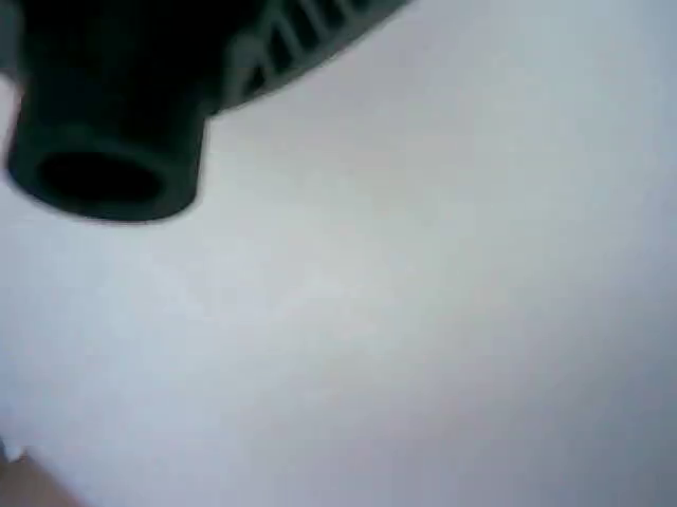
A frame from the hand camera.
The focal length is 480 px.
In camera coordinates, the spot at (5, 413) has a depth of 17.4 cm.
